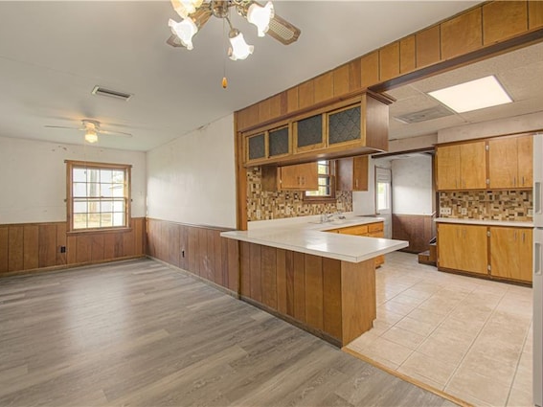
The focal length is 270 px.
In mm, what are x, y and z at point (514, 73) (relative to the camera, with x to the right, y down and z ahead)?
(2268, -1214, 2566)

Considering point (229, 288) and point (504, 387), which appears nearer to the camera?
point (504, 387)

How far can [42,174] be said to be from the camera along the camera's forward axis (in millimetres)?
5217

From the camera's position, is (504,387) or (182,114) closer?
(504,387)

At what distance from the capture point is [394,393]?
1851 millimetres

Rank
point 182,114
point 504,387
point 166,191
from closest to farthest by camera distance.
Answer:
point 504,387 → point 182,114 → point 166,191

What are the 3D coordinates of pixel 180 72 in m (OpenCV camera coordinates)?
(-0.84, -1.20, 2.49)

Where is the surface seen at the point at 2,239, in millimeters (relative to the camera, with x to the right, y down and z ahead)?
(-4788, 649, 4807)

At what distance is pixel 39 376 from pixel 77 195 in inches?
176

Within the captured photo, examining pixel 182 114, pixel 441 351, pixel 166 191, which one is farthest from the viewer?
pixel 166 191

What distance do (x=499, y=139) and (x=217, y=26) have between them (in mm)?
4530

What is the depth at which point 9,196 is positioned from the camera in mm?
4898

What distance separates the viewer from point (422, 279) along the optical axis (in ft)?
14.3

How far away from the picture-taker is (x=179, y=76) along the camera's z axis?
2574 mm

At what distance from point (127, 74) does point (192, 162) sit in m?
2.22

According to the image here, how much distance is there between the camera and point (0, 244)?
4.79 metres

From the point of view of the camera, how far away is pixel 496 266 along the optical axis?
4145mm

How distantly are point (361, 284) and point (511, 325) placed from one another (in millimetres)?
1618

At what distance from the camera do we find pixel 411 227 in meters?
6.83

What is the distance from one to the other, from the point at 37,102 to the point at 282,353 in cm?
387

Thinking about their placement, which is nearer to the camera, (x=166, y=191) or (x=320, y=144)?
(x=320, y=144)

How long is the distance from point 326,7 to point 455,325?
10.1ft

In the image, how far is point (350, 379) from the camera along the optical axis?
1.99 meters
